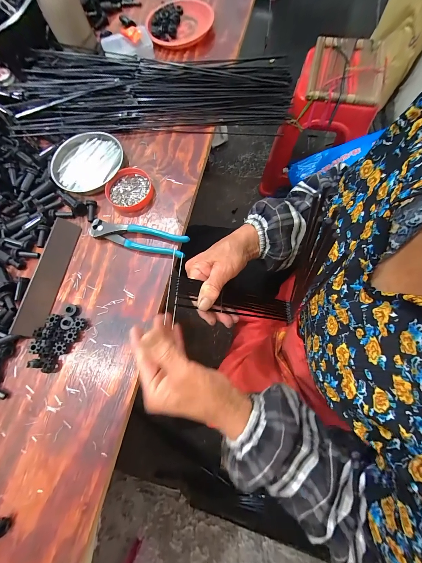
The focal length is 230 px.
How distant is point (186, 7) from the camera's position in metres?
0.541

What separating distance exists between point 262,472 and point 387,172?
308 millimetres

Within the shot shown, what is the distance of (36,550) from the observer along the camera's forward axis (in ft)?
0.915

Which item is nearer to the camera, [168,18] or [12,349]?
[12,349]

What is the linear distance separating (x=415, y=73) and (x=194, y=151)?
63.02 inches

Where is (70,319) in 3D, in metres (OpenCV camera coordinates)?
(-0.212, 0.057, 0.350)

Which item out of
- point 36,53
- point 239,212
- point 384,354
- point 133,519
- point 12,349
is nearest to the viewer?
point 384,354

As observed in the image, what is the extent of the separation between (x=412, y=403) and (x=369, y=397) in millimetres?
36

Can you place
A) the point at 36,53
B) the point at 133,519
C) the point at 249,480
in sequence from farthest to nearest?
the point at 133,519
the point at 36,53
the point at 249,480

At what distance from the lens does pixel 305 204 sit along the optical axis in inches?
13.43

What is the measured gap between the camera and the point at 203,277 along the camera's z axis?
1.012 feet

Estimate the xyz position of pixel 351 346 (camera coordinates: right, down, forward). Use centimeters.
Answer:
(13.2, 6.1, 21.7)

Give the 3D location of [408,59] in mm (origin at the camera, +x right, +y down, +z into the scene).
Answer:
(984, -1108, 1154)

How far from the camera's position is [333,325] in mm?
245

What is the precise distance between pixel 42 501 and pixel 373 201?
0.517 m

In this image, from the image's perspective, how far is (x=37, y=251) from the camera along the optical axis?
0.392 m

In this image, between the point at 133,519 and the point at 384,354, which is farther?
the point at 133,519

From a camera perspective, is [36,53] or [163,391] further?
[36,53]

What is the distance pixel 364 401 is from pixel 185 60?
664 millimetres

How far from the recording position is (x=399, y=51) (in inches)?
44.80

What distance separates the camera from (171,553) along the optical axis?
0.656m

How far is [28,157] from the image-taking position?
44.0 cm

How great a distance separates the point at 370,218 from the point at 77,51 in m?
0.667
